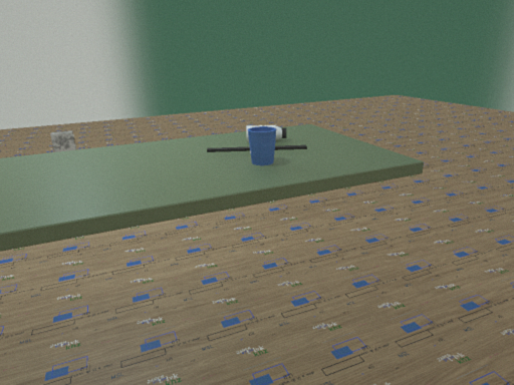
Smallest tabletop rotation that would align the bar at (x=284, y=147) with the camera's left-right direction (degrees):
2°
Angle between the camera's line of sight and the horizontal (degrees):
21°
